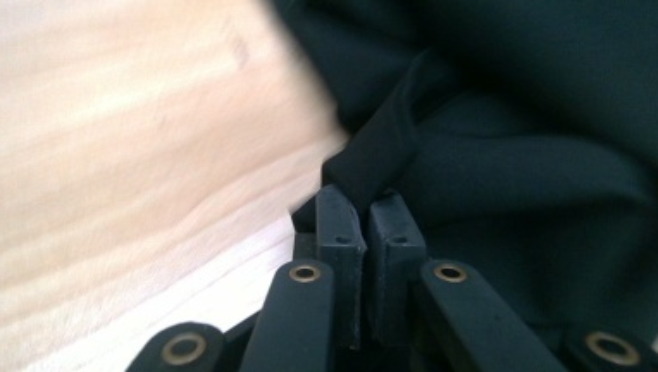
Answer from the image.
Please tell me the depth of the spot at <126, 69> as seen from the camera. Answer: 16.4 cm.
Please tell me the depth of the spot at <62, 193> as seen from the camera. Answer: 13.5 cm.
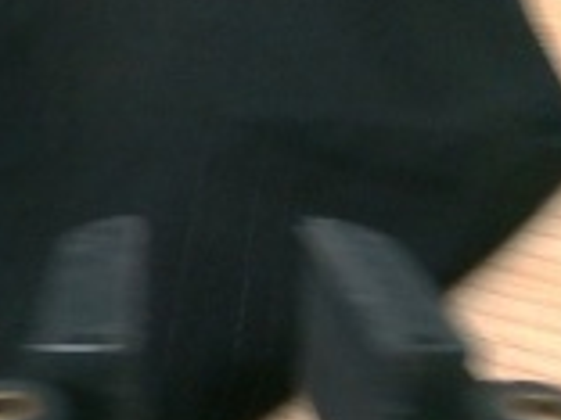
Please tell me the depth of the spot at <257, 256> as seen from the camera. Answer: 16.2 cm.
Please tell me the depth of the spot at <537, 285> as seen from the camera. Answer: 16.4 cm.
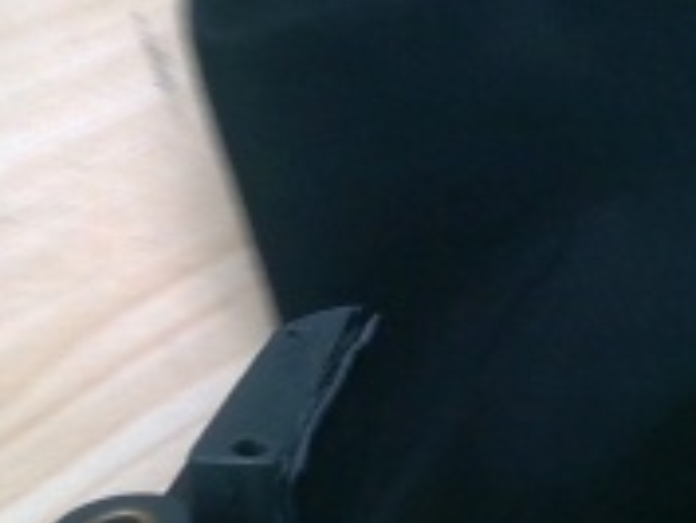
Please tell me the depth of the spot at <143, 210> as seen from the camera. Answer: 18.8 cm.
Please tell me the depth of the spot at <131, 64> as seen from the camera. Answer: 21.5 cm.
